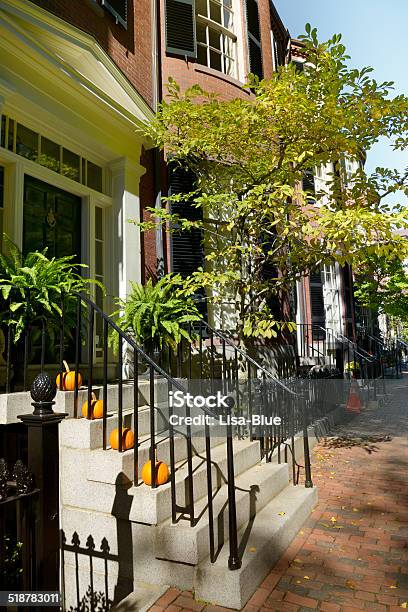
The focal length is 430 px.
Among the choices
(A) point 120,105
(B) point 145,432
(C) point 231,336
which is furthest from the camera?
(C) point 231,336

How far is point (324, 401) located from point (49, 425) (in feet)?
24.4

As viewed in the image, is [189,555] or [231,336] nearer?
[189,555]

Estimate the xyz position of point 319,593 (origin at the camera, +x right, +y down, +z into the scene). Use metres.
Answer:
(0.77, 1.92, 2.90)

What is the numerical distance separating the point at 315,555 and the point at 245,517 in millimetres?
605

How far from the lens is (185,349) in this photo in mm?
6328

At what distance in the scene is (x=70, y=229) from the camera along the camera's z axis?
5.81 metres

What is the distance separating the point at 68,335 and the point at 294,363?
556cm

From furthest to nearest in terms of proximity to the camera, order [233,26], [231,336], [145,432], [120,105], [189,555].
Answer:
[233,26] → [231,336] → [120,105] → [145,432] → [189,555]

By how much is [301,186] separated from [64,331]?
10406mm

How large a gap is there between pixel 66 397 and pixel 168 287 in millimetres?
1973

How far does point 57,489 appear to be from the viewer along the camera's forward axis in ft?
7.07

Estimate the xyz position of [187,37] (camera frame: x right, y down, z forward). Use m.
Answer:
(-0.31, -5.03, 8.13)

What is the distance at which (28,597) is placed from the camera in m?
1.96

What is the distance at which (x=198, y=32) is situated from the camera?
895cm

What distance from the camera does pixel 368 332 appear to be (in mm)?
19062

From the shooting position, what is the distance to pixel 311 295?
12828 millimetres

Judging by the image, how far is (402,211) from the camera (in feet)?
17.1

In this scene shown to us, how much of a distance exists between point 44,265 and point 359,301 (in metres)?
15.9

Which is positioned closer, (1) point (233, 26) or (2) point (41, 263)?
(2) point (41, 263)

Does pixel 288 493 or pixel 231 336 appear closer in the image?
pixel 288 493

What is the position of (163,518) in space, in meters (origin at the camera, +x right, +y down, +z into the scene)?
(-0.29, 1.53, 3.12)

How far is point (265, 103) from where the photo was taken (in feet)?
17.9
